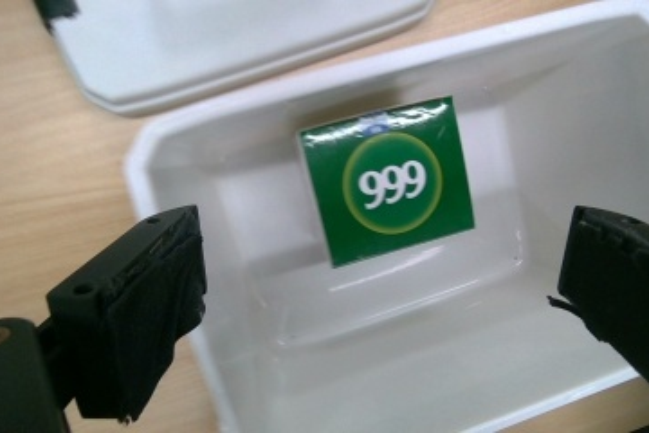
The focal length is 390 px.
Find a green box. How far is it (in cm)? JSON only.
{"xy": [383, 156], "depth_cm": 20.8}
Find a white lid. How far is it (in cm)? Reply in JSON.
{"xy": [157, 53], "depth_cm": 23.6}
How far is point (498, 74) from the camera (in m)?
0.252
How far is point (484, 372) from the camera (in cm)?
24.1
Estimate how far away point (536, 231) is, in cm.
30.0
